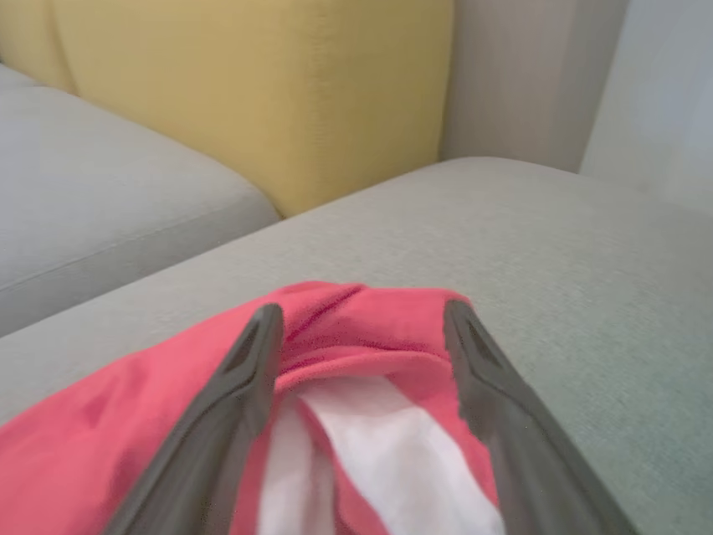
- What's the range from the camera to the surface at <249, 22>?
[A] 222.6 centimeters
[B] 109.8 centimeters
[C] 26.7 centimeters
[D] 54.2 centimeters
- D
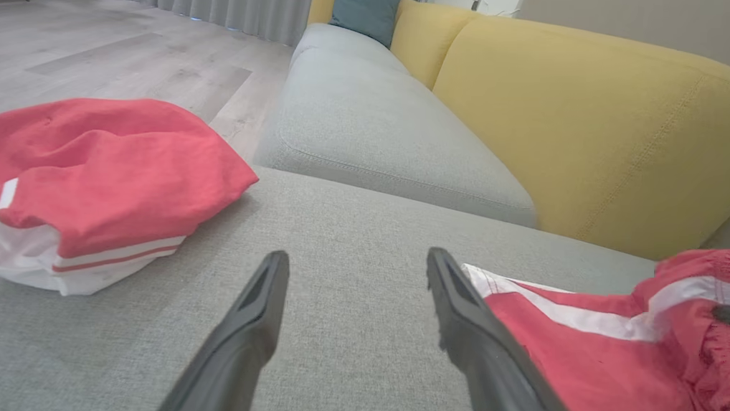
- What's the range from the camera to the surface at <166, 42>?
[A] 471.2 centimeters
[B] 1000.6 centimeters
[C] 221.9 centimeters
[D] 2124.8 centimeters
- C
